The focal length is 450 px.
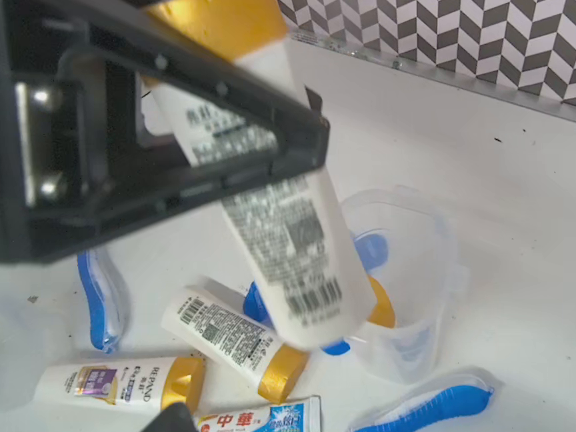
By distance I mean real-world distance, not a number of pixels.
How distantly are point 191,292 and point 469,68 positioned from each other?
0.347m

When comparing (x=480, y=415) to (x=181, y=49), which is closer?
(x=181, y=49)

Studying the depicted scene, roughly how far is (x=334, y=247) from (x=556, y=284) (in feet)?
0.941

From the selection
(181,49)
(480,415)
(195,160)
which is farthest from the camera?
(480,415)

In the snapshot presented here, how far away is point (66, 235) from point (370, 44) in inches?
18.09

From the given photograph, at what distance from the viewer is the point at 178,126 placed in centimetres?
12.9

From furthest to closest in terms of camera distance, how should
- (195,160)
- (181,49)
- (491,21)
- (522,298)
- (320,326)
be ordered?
(491,21) > (522,298) > (320,326) > (195,160) > (181,49)

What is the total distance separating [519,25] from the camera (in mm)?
382

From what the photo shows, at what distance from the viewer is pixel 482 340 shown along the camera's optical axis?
1.114 ft

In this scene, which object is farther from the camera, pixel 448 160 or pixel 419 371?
pixel 448 160

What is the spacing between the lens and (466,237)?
385 mm

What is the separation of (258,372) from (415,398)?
0.115m

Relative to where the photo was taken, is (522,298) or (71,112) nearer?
(71,112)

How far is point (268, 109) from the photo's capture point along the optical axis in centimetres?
12.2

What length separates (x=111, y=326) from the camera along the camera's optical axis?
415 mm

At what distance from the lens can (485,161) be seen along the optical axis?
41.8 cm

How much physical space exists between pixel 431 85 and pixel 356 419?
332 mm

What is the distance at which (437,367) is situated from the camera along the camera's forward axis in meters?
0.339

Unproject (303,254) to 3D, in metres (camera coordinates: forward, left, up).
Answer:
(0.151, -0.007, -0.012)

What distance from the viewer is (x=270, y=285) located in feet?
0.514

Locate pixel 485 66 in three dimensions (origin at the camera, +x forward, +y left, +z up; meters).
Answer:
(0.436, -0.210, 0.148)

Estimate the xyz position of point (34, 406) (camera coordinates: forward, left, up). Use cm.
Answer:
(40.1, 19.1, -13.5)

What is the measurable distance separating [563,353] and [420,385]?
112 mm
